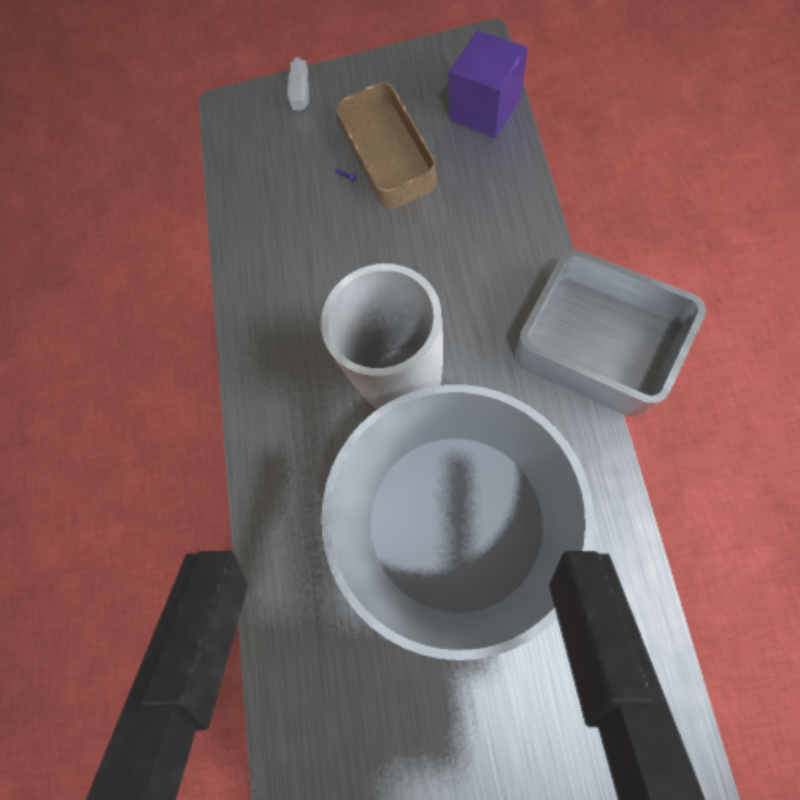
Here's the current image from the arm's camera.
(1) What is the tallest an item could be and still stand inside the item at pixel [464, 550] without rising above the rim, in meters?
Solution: Approximately 0.083 m
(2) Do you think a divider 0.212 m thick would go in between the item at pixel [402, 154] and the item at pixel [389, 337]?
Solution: No
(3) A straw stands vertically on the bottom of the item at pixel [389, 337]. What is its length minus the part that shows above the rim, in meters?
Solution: Approximately 0.083 m
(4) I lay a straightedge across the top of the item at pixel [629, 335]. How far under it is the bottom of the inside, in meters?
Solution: Approximately 0.024 m
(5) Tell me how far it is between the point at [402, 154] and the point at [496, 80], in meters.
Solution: Approximately 0.075 m
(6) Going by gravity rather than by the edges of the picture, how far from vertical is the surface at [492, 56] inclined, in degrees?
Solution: Approximately 90°
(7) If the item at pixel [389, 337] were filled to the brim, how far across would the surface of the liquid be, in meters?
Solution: Approximately 0.049 m
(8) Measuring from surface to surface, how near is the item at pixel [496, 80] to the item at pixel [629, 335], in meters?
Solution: Approximately 0.119 m
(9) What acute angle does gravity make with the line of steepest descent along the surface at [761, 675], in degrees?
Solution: Approximately 90°
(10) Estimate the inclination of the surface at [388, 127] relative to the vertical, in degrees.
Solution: Approximately 90°
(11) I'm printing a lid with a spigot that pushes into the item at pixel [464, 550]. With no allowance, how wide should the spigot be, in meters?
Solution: Approximately 0.102 m
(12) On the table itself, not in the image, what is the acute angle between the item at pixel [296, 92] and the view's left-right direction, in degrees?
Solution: Approximately 89°
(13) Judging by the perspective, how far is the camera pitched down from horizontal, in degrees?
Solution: Approximately 71°
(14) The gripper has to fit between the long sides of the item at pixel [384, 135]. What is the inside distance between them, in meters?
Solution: Approximately 0.041 m
